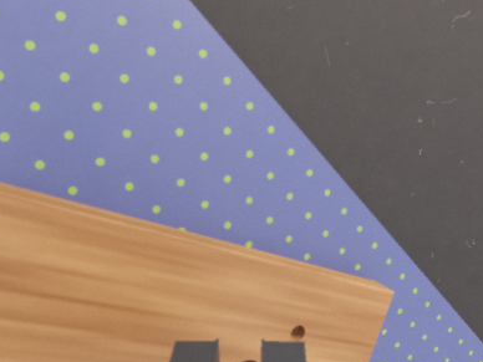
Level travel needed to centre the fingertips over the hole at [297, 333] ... 3.9 cm
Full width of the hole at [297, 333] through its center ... 0.7 cm
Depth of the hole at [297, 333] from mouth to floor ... 0.5 cm
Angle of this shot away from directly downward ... 26°
